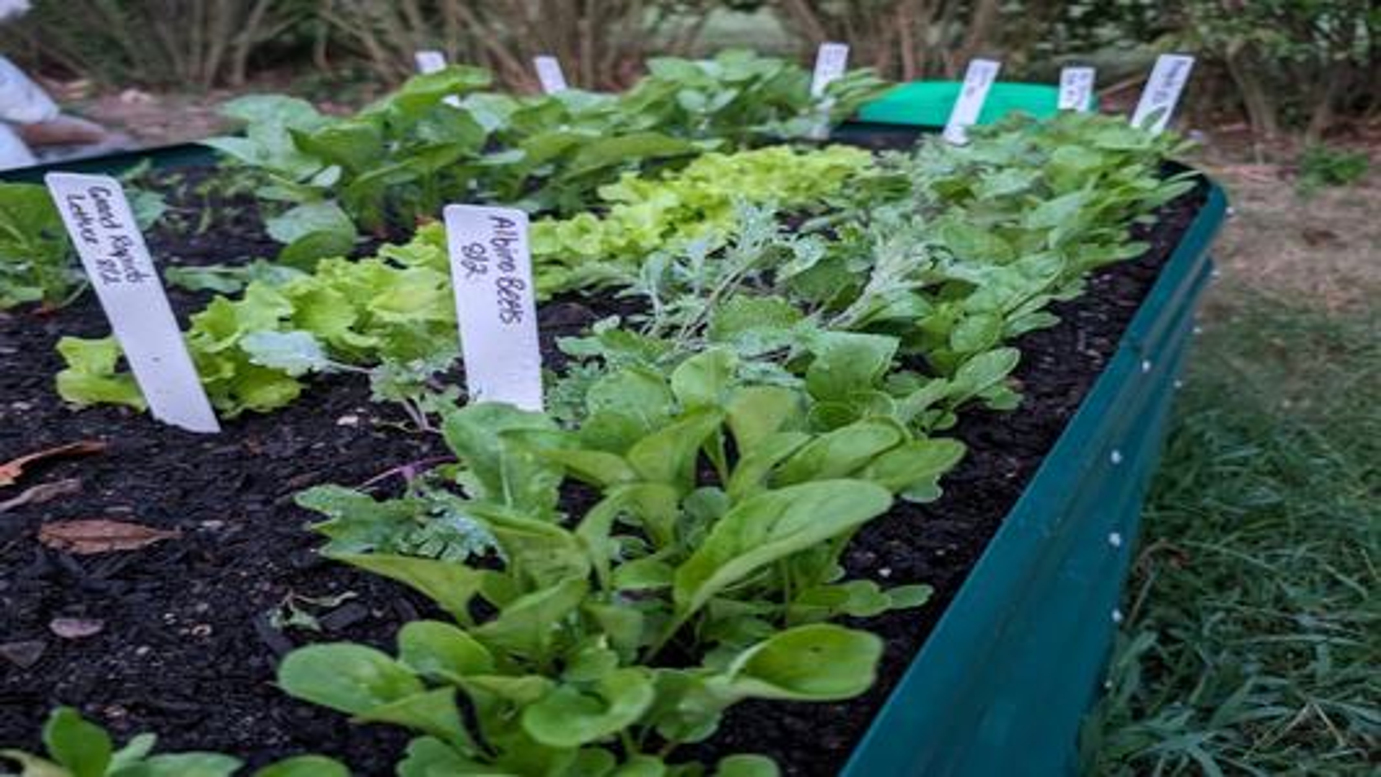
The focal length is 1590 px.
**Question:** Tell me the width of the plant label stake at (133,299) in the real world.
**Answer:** 26mm

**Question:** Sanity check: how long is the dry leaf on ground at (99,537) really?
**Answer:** 55mm

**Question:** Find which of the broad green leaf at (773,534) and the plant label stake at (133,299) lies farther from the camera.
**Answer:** The plant label stake

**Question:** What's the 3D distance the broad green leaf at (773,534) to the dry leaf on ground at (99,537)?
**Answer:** 289mm

